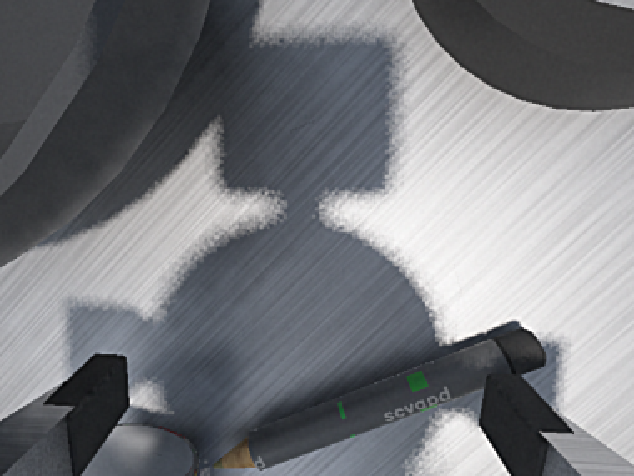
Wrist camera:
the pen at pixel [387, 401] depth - 10.4 centimetres
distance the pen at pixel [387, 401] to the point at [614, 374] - 5.9 centimetres
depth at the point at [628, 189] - 11.0 centimetres
